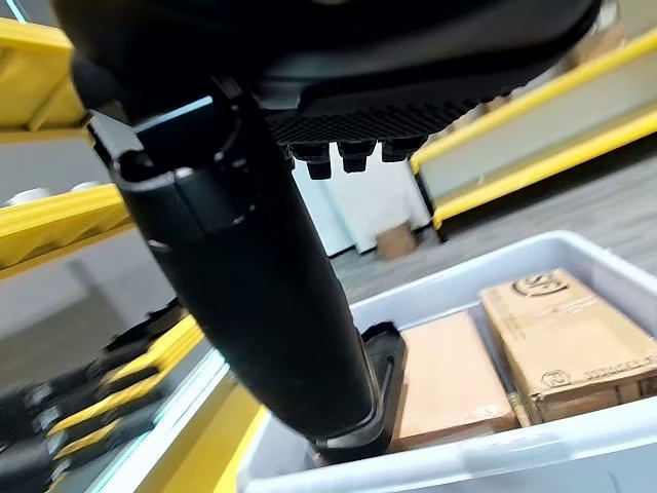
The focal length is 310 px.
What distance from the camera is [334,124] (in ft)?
0.218

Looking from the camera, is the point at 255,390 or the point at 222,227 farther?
the point at 255,390

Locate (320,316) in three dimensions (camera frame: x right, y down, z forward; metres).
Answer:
(-0.001, 0.014, 0.068)

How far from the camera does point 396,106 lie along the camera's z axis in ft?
0.197

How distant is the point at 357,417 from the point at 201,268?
60mm

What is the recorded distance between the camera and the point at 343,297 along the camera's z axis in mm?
77

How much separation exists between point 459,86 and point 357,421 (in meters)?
0.084

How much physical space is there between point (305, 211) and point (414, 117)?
3.0cm

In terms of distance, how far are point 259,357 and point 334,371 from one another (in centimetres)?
1.9

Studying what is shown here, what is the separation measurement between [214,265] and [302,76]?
35 mm

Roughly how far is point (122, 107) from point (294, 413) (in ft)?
0.243

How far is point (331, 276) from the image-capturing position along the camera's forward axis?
0.071 metres

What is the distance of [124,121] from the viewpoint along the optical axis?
0.159 feet

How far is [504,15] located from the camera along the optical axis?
47 millimetres

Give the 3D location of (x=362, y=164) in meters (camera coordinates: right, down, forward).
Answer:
(0.013, -0.033, 0.112)

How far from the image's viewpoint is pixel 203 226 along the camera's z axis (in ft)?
0.170

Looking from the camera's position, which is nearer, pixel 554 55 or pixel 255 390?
pixel 554 55

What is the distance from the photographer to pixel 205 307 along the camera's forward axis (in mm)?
61

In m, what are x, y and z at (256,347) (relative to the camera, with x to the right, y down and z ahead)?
(-0.015, 0.020, 0.066)

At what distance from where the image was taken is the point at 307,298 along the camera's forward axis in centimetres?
6.5

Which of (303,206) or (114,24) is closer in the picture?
(114,24)
